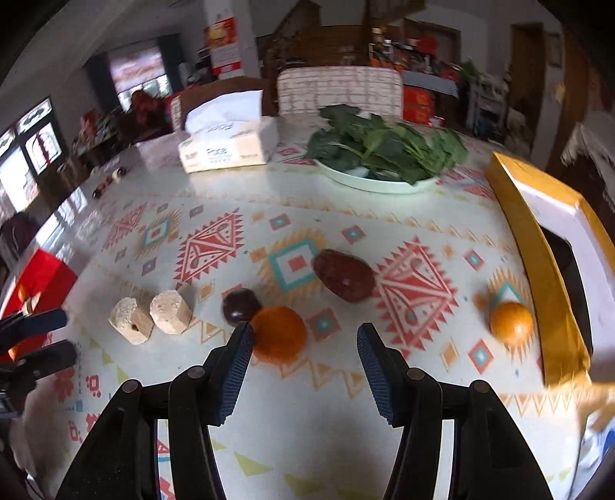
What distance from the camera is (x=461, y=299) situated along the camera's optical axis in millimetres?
148

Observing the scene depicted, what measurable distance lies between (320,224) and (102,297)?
24.8 cm

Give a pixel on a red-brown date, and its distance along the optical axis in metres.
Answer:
(343, 274), 0.145 metres

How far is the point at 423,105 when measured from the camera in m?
1.456

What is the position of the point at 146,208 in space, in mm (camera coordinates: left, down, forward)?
(236, -85, 290)

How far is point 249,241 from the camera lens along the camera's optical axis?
0.694ft

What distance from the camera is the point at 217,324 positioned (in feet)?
0.522

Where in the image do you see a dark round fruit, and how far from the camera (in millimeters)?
(241, 305), 142 millimeters

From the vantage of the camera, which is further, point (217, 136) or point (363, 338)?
point (217, 136)

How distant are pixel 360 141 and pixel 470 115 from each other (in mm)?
3745

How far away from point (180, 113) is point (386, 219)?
3.278ft

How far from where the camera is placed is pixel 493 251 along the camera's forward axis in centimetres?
17.2

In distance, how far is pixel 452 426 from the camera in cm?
9.4

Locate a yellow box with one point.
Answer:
[546, 250]

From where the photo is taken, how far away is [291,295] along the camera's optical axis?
169 millimetres

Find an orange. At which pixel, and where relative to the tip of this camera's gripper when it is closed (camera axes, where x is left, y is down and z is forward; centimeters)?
[278,334], offset (1.4, 0.0, -1.0)

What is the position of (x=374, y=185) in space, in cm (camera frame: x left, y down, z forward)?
(-7.3, -8.2, 22.8)

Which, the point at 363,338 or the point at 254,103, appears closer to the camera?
the point at 363,338

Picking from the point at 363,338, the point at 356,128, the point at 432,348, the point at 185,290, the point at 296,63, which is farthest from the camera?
the point at 296,63

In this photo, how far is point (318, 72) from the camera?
57.5 cm

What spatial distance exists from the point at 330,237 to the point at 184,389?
0.167 meters
